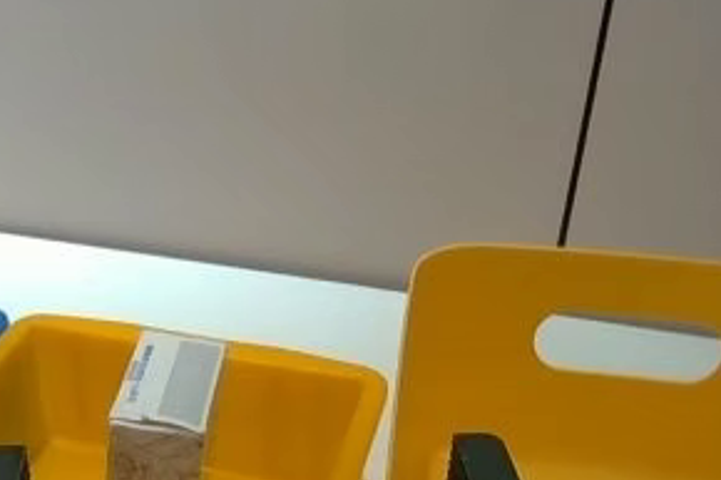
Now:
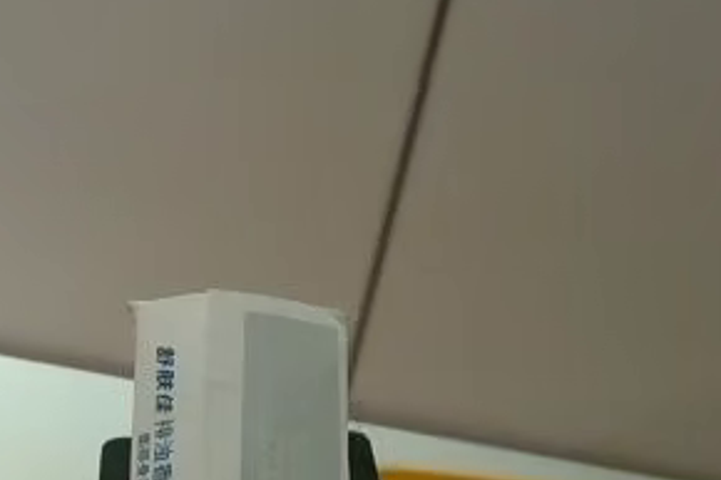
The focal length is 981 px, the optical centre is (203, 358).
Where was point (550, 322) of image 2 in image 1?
out of view
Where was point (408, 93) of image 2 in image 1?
out of view
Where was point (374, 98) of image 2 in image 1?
out of view
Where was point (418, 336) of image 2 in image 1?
[610, 211]
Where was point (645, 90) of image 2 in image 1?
out of view
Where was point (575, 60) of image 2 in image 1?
out of view
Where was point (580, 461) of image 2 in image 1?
out of view
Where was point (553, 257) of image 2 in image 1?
out of view
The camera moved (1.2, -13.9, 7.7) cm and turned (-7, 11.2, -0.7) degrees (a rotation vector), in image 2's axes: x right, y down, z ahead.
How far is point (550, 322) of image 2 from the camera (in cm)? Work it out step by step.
Match in image 1: out of view, so can't triangulate
Estimated depth ≈ 46.8 cm
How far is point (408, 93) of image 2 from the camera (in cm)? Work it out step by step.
Match in image 1: out of view, so can't triangulate
Estimated depth ≈ 41.3 cm
